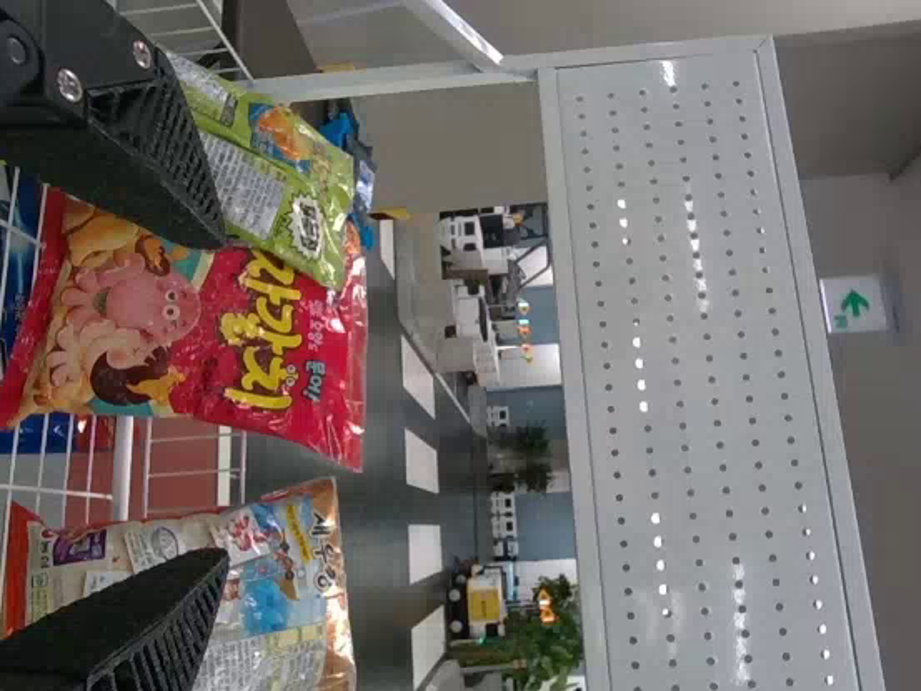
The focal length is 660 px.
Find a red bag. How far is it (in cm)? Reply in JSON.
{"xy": [192, 325], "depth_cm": 41.8}
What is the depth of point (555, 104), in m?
0.528
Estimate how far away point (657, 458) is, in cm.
46.5
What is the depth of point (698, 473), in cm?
46.1
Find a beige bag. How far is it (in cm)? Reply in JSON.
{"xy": [280, 585], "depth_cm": 42.1}
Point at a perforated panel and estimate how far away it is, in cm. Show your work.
Location: (706, 417)
Opposite edges: (570, 453), (837, 416)
Apparent span = sqrt((837 - 570)^2 + (453 - 416)^2) = 270 px
Real span ≈ 18.9 cm
Distance = focal length * real span / apparent span = 660 * 18.9 / 270 = 46.2 cm
